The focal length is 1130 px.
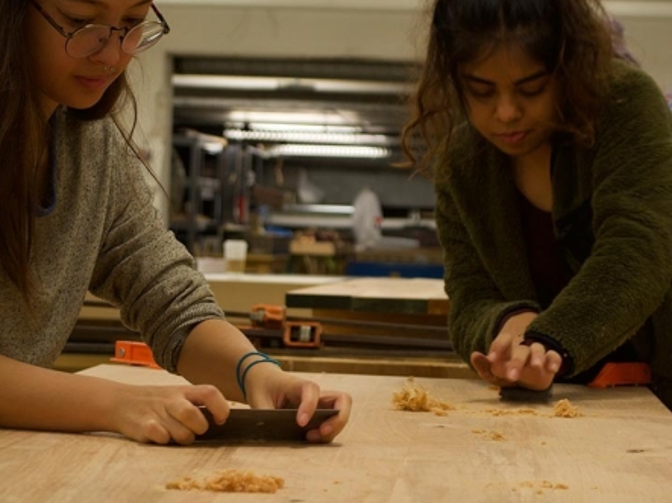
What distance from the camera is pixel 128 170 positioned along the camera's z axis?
181cm

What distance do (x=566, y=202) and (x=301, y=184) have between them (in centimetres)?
1312

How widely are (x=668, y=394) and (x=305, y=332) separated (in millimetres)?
1456

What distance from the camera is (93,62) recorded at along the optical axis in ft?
5.03

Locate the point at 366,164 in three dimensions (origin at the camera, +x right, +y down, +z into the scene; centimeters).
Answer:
(41, -117, 1523)

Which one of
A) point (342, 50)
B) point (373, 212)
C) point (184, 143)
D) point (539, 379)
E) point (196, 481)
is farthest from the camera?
point (373, 212)

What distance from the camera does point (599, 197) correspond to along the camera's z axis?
2010mm

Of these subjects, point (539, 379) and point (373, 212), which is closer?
point (539, 379)

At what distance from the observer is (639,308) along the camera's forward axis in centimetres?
195

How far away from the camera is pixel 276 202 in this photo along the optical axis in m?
13.7

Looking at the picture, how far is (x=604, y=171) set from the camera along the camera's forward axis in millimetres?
2034

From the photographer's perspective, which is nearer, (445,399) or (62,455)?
(62,455)

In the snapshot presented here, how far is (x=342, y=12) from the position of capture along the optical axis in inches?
344

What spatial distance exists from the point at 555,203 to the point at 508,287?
0.69 ft

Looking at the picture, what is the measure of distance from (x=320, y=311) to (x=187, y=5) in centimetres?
451

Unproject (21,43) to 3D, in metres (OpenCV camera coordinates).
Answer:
(-0.41, -0.27, 1.49)

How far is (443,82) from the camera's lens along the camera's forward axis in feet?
7.04

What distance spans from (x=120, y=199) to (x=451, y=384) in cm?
72

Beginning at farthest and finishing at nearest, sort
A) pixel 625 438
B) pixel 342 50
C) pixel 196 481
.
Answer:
pixel 342 50, pixel 625 438, pixel 196 481

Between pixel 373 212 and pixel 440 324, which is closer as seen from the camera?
pixel 440 324

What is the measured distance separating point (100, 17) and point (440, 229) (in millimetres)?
995

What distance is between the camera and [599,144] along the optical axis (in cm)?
204

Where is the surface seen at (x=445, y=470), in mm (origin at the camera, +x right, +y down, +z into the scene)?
(122, 245, 1262)
